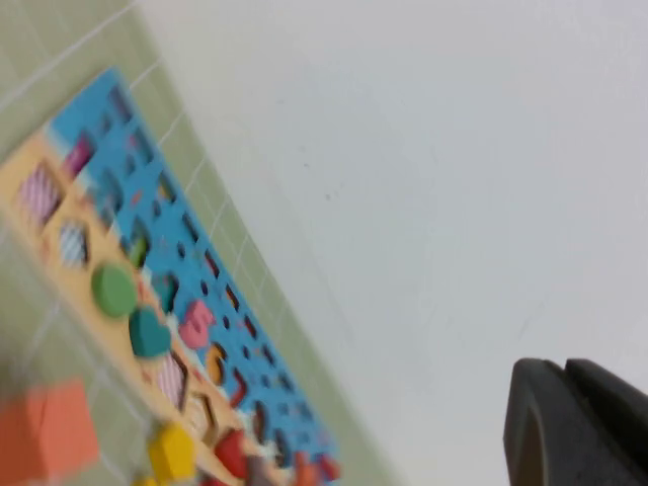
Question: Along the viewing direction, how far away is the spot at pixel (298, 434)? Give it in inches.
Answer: It's roughly 24.3 inches from the lens.

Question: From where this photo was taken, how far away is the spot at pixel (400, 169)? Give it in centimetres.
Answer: 62.5 centimetres from the camera.

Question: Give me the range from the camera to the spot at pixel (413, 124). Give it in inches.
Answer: It's 23.5 inches away.

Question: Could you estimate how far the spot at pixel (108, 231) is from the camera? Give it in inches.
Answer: Close to 16.2 inches.

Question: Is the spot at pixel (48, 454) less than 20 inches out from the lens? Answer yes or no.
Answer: Yes.

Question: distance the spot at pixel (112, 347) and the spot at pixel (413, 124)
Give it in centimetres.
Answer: I get 35.6 centimetres.

